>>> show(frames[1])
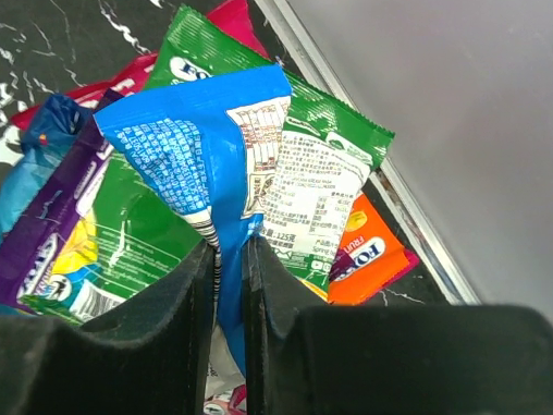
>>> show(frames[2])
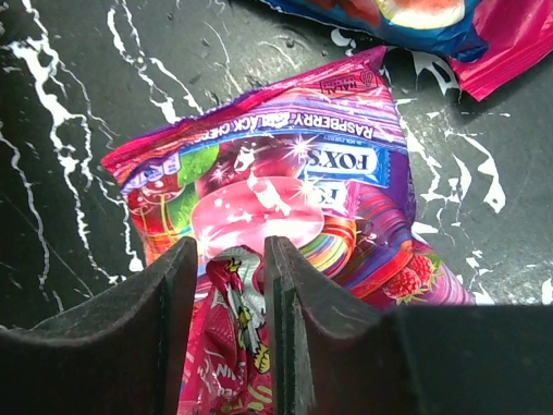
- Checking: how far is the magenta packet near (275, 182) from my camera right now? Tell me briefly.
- Maybe 16.3 centimetres.
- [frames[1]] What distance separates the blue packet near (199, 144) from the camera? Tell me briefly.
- Depth: 12.1 centimetres.
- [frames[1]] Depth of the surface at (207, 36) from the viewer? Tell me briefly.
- 22.4 centimetres, roughly.
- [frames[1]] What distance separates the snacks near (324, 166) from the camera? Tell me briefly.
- 21.9 centimetres from the camera.
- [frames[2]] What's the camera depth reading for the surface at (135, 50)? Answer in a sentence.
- It's about 22.4 centimetres away.
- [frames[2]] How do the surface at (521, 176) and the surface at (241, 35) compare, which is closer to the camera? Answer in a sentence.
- The surface at (521, 176) is in front.
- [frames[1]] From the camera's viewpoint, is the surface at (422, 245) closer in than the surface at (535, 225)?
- Nope.
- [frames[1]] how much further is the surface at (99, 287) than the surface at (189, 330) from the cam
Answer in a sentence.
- It's 7.4 centimetres farther away.
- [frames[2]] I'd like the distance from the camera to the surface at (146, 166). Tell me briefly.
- 18.5 centimetres from the camera.
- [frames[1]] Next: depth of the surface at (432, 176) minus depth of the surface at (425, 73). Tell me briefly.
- Close to 5.5 centimetres.
